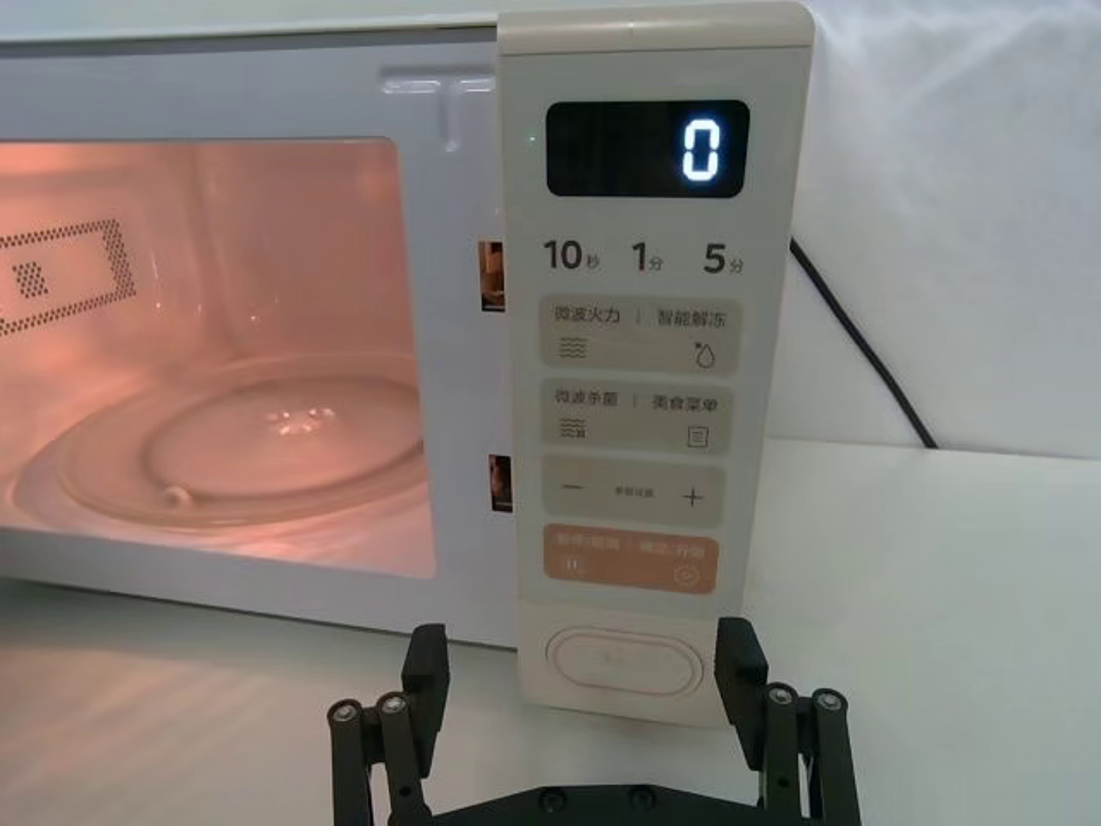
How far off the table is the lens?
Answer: 23.0 cm.
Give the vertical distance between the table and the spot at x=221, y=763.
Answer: 0.0 cm.
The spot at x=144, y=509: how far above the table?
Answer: 4.8 cm.
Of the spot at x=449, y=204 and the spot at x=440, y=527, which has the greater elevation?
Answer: The spot at x=449, y=204.
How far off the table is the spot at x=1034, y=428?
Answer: 2.3 cm.
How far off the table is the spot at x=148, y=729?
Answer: 0.0 cm.
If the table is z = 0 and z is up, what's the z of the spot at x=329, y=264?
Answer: 11.4 cm.
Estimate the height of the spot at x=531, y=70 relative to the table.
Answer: 23.6 cm.
